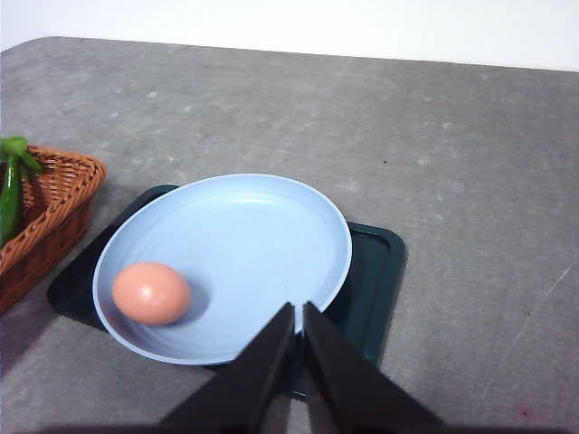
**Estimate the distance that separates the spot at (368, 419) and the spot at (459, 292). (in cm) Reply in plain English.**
A string stretched from the spot at (368, 419) to the spot at (459, 292) would measure 27.9 cm.

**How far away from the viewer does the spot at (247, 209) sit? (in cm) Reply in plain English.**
From where the picture was taken, the spot at (247, 209) is about 39.0 cm away.

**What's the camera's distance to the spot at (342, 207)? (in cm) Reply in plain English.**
From the viewpoint of this photo, the spot at (342, 207) is 40.5 cm away.

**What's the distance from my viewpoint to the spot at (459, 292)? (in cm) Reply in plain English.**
The distance between the lens and the spot at (459, 292) is 32.0 cm.

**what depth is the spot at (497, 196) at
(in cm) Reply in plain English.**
Measured from the camera, the spot at (497, 196) is 40.1 cm away.

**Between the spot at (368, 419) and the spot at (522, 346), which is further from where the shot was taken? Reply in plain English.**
Out of the spot at (522, 346) and the spot at (368, 419), the one further from the camera is the spot at (522, 346).

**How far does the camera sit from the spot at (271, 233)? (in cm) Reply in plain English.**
The z-distance from the camera to the spot at (271, 233) is 36.7 cm.

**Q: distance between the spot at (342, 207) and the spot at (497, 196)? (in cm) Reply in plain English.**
Straight-line distance, the spot at (342, 207) to the spot at (497, 196): 15.1 cm.

